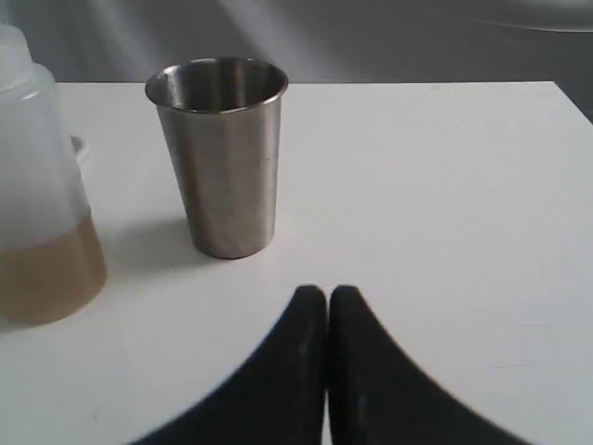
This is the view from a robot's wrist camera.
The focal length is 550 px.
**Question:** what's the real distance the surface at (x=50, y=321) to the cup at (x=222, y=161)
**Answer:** 14.5 centimeters

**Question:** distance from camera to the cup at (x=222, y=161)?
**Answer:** 34.7 centimeters

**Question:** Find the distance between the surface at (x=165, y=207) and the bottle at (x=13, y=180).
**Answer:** 16.8 centimeters

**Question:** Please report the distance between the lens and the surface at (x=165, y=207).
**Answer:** 45.7 centimeters

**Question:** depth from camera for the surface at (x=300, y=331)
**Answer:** 9.4 centimeters

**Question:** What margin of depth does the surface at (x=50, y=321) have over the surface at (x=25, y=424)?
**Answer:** 5.8 centimeters

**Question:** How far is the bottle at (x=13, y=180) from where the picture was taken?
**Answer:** 29.4 centimeters

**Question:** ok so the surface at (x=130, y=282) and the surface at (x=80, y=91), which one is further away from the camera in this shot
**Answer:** The surface at (x=80, y=91)

